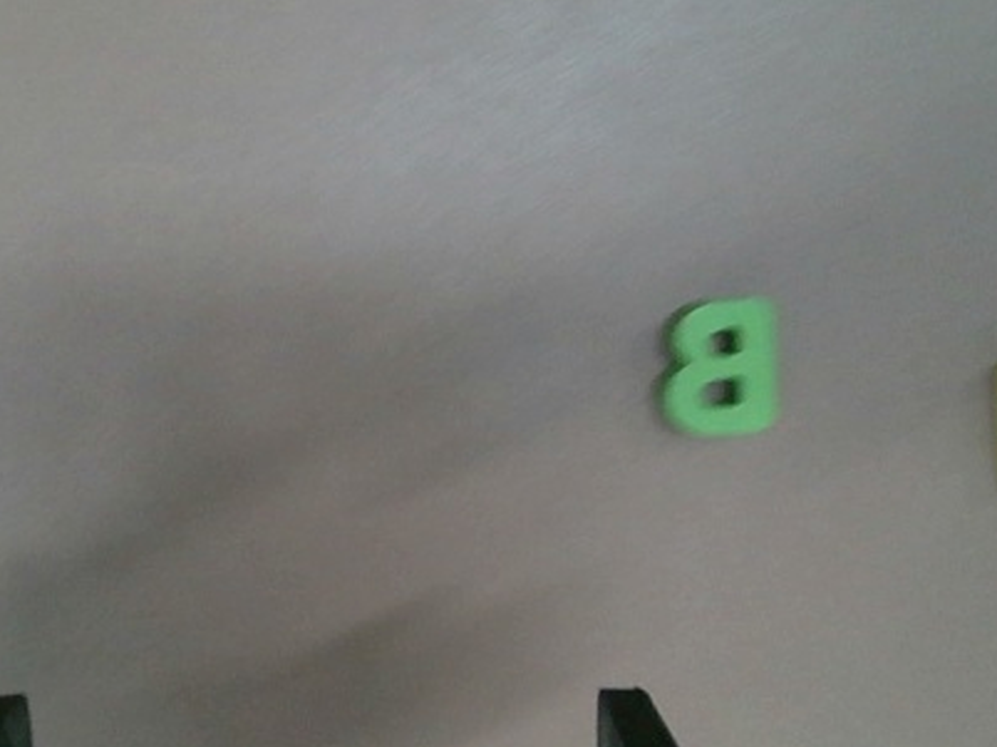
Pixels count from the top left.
how wide the green letter at pixel (720, 371) is? Tell me briefly. Probably around 25 mm.
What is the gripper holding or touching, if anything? The gripper doesn't appear to be holding anything; only its dark fingertips show at the bottom edge.
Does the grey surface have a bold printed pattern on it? No, it looks plain, with only soft shadows and a faint sheen across it.
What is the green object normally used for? It is a toy letter, normally used for learning the alphabet or spelling words.
